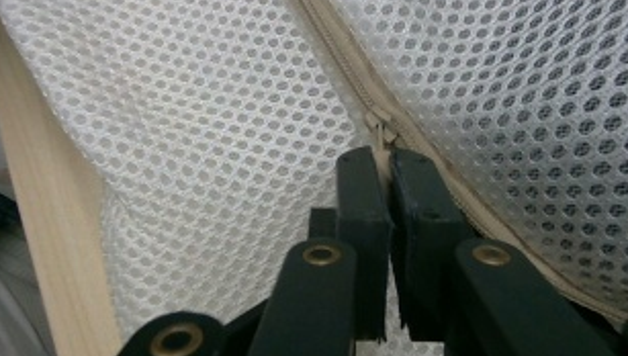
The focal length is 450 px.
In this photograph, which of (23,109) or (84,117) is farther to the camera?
(23,109)

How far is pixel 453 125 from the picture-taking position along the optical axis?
0.341 feet

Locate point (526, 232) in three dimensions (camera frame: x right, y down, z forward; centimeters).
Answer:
(4.9, 1.2, 9.9)

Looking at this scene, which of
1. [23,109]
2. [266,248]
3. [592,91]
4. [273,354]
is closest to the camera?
[273,354]

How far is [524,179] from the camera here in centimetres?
9.5

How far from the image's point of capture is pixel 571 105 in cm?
8.8

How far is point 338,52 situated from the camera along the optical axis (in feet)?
0.37

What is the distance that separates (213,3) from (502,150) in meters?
0.09

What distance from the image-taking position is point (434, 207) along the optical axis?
2.96 inches

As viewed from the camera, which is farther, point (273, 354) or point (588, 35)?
point (588, 35)

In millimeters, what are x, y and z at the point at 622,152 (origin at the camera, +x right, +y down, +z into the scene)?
(59, -5, 81)

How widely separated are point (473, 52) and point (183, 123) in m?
0.07

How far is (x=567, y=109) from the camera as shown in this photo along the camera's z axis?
0.289 feet

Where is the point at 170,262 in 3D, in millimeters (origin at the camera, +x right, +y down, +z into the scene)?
(-33, 20, 107)

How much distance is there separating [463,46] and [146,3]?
0.09 meters

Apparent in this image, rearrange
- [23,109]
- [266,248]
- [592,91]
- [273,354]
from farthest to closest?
[23,109], [266,248], [592,91], [273,354]

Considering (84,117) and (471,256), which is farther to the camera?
(84,117)

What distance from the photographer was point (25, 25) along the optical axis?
0.12m

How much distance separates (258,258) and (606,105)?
0.268 feet

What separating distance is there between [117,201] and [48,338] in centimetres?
16.5

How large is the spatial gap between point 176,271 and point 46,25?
76 millimetres

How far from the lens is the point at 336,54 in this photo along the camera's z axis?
11.3 centimetres

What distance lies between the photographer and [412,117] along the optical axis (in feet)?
0.36
